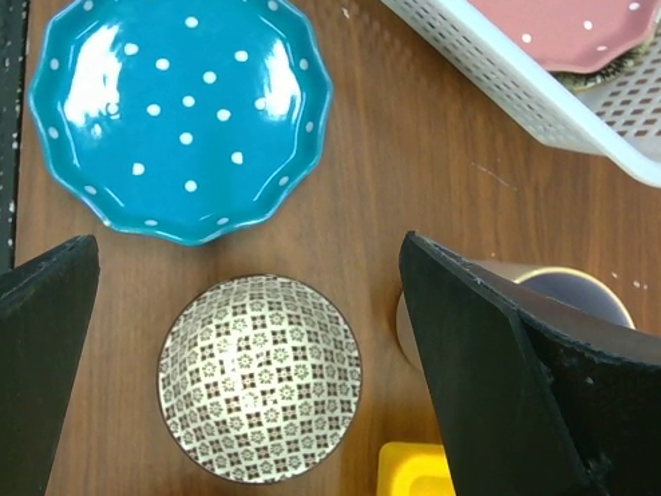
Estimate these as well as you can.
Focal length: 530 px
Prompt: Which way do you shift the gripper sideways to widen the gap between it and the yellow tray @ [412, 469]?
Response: Left

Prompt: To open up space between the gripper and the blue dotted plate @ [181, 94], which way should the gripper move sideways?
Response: Right

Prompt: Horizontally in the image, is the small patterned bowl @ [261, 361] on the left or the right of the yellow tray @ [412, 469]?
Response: Left

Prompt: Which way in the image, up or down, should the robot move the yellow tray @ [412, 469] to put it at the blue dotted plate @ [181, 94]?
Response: Up

